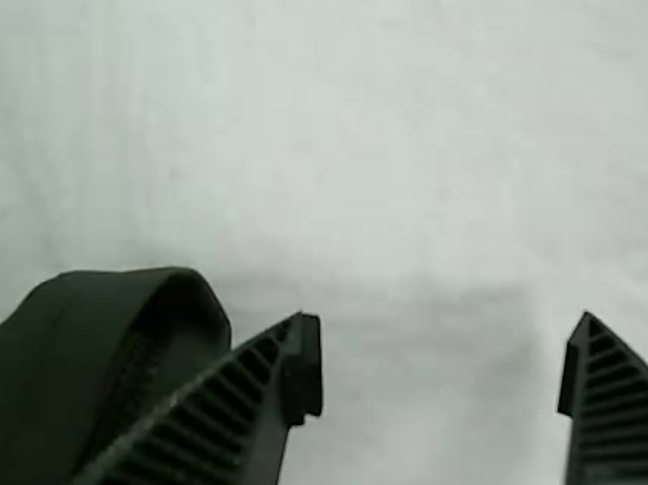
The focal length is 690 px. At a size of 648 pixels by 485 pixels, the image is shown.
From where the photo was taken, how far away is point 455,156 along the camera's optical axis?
14.1 cm

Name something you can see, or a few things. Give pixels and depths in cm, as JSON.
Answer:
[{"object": "black shirt", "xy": [42, 371], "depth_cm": 11.8}]

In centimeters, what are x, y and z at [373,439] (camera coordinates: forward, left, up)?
(14.2, -1.0, -4.0)

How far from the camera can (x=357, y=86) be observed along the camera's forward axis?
0.146 meters

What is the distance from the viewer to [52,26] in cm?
16.1

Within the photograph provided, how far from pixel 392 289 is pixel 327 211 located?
0.022 m

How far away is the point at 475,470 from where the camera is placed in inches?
5.42

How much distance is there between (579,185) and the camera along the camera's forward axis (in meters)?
0.136

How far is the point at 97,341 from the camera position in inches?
4.72

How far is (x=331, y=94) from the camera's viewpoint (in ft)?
0.484

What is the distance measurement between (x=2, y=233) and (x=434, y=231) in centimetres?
9.7

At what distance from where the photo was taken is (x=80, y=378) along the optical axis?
0.382 feet

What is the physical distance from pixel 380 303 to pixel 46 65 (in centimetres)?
9.3

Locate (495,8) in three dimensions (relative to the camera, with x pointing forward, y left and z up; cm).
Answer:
(14.1, -3.6, 4.9)

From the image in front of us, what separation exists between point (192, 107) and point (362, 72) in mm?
38
